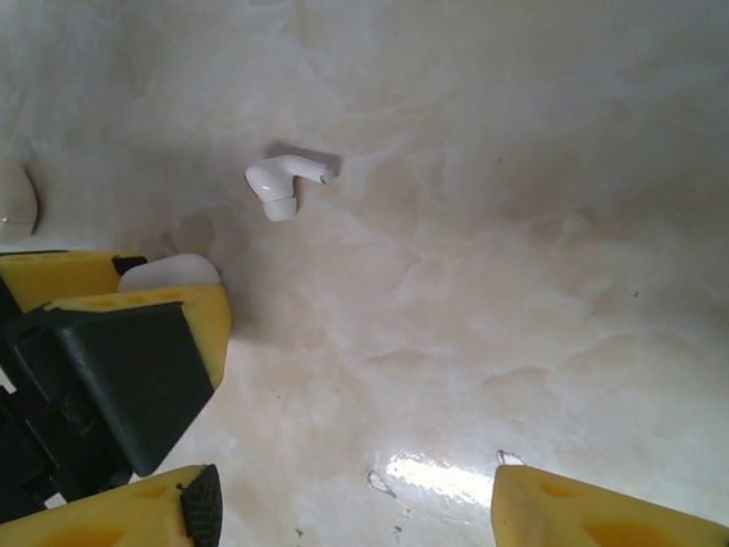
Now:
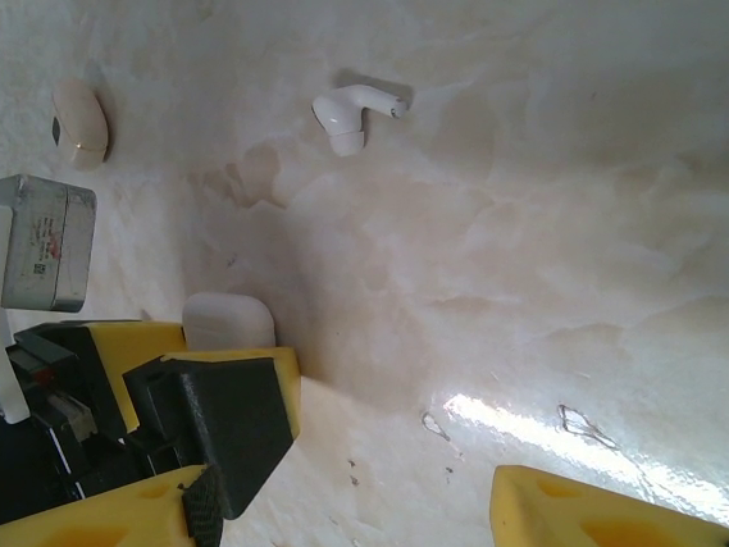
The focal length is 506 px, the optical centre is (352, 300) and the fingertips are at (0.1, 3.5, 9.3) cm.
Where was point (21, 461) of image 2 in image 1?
out of view
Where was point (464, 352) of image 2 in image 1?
[404, 406]
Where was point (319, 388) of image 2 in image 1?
[262, 457]
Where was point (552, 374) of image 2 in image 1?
[489, 420]
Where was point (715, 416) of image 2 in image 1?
[637, 448]
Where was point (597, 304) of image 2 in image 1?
[523, 349]
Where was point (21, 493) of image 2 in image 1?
out of view
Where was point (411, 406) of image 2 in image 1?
[356, 465]
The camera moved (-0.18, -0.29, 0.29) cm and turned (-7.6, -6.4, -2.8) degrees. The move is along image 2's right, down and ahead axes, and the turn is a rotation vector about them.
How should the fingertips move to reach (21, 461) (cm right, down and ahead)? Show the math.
Match in image 1: out of view, so can't triangulate
Depth ≈ 15.2 cm
Right of the camera ≈ -10.1 cm
Down from the camera ≈ 4.9 cm
From the fingertips = (right, down, depth) - fingertips = (-10.1, 4.9, 15.2) - (0.1, 3.5, 9.3) = (-10.2, 1.4, 5.9) cm
Would the fingertips close on that exact spot? no
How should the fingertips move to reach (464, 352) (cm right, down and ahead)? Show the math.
Match in image 1: (404, 406)
Lens distortion: small
With the camera's turn undone = (404, 406) rotated by (7.6, 6.4, 2.8) degrees = (457, 342)
Parallax in y = 342 - 352 = -10 px
Pixels from centre = 342 - 300 = 42 px
Depth = (focal length · move down - pixels from centre · move ahead) / parallax = (506 · (-0.29) - 42 · 0.29) / (-10) = (-146.74 - 12.18) / (-10) = -158.92 / (-10) = 15.9 cm
Right of the camera = (x - centre x) · depth / focal length = (464 - 352) · 15.9 / 506 = 3.5 cm
Down from the camera = (y - centre y) · depth / focal length = (352 - 300) · 15.9 / 506 = 1.6 cm
From the fingertips = (right, down, depth) - fingertips = (3.5, 1.6, 15.9) - (0.1, 3.5, 9.3) = (3.4, -1.9, 6.6) cm
Would the fingertips close on that exact spot? no
